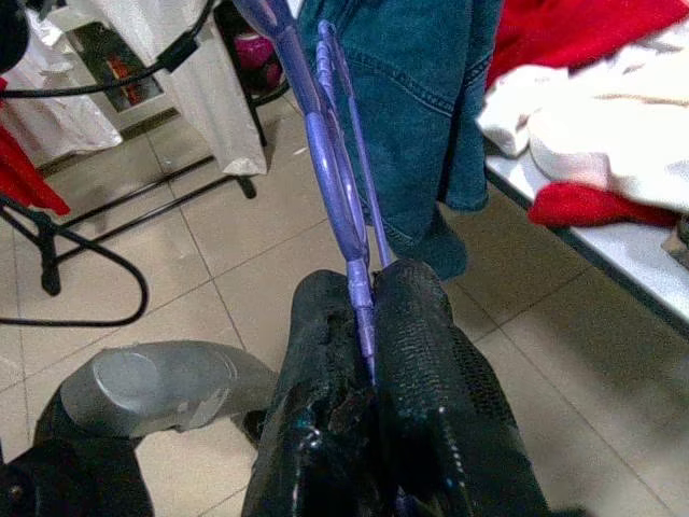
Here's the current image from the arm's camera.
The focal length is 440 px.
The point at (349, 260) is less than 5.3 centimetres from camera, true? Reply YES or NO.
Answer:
NO
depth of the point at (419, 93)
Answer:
32.1 centimetres
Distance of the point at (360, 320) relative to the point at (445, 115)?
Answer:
29.3 centimetres
